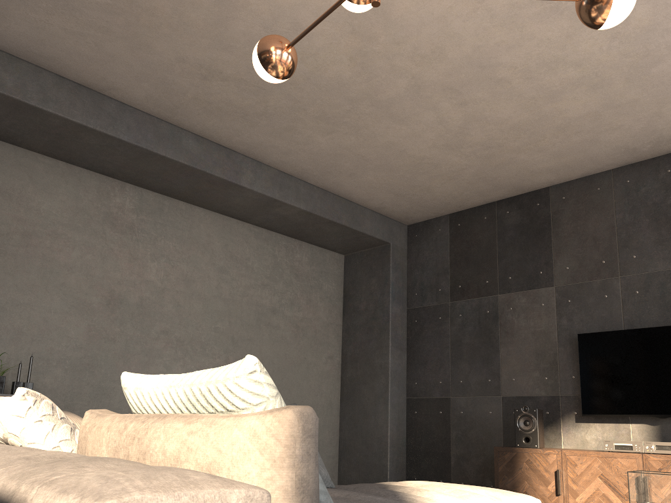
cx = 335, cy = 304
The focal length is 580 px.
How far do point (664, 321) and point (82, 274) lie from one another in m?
4.82

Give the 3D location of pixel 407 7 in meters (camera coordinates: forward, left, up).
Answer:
(3.35, -0.42, 1.72)

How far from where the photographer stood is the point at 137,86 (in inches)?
166

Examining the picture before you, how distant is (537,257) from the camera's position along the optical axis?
18.5 ft

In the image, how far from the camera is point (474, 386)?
232 inches

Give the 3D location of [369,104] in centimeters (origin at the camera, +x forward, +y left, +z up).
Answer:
(436, -25, 151)

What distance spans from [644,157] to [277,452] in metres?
5.23

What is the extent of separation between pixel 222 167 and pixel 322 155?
2.92 feet

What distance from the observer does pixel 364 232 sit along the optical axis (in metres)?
6.31

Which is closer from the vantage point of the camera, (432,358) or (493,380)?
(493,380)

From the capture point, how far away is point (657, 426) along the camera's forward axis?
466 cm

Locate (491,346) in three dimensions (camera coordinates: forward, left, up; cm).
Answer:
(583, -157, -43)

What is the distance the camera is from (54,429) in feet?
4.93

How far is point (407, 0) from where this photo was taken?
330 cm

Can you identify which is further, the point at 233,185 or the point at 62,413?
the point at 233,185

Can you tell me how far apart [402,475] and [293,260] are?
8.64ft

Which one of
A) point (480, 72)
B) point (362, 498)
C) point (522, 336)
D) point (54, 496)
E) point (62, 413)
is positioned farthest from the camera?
point (522, 336)

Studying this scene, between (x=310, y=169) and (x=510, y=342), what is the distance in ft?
8.42

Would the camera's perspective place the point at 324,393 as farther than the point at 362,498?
Yes

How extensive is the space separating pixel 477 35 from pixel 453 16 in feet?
0.80

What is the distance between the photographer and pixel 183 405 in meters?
1.15

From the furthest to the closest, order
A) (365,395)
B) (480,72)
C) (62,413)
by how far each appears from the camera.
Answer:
(365,395)
(480,72)
(62,413)

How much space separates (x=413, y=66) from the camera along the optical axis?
12.8 ft
